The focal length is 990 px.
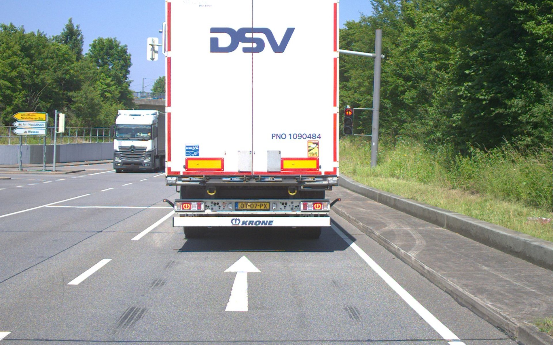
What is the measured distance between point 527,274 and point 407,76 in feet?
113

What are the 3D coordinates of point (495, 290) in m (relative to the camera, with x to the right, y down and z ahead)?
(2.34, 1.28, 10.46)

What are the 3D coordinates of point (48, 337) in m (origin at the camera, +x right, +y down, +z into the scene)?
(-1.87, 1.39, 8.13)

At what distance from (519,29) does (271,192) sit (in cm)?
1176

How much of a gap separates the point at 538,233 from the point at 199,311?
7.32 m

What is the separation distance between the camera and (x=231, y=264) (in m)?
13.9

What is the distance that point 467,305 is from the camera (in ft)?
32.9

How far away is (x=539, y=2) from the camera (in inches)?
1064

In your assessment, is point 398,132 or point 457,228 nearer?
point 457,228

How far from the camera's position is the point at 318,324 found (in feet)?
29.6

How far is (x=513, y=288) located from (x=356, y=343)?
3.04m

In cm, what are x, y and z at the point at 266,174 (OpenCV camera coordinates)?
(-12, 8, 1482)

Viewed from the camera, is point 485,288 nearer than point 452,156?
Yes

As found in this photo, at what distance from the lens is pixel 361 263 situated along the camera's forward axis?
1392 centimetres

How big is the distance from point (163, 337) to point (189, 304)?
1788mm

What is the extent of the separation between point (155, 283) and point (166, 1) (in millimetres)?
4631

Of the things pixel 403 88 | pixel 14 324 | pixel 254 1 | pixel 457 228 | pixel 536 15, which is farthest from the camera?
pixel 403 88

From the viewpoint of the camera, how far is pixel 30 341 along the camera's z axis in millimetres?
8022

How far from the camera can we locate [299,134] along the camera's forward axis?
581 inches

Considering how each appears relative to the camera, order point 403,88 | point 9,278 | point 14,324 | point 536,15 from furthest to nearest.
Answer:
point 403,88
point 536,15
point 9,278
point 14,324

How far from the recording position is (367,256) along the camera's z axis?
586 inches

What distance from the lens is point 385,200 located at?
28.7 m

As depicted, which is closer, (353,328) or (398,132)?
(353,328)
